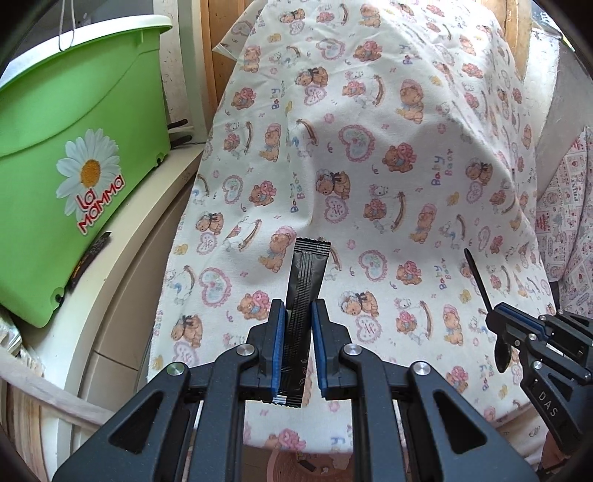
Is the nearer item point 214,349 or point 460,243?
point 214,349

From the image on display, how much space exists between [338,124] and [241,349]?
19.7 centimetres

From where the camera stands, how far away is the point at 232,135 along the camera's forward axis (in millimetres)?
255

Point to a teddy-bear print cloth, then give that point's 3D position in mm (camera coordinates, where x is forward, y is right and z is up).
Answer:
[389, 156], at (188, 89, 85)

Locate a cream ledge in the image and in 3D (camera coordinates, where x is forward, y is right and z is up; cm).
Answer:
(129, 259), at (23.7, -21.2, -1.6)

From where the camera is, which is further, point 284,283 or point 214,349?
point 284,283

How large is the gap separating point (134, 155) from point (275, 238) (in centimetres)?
26.7

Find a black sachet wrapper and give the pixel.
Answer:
(305, 274)

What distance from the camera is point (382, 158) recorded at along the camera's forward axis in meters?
0.19

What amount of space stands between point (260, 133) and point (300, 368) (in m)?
0.24

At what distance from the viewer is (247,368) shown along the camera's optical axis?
0.07 meters

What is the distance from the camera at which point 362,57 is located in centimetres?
17.4

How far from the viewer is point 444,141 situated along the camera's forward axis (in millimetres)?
165

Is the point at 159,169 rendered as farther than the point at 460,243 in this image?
Yes

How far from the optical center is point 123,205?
27.7 centimetres

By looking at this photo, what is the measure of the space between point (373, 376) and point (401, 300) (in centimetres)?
17.2

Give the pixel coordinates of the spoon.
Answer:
[481, 285]

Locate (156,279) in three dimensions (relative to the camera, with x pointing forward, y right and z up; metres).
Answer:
(0.301, -0.211, -0.048)

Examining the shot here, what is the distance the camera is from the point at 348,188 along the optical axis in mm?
218

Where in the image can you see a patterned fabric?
(567,237)

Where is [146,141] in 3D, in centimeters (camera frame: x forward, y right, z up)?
(28.2, -24.0, 17.2)

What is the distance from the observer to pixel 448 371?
15.8 centimetres
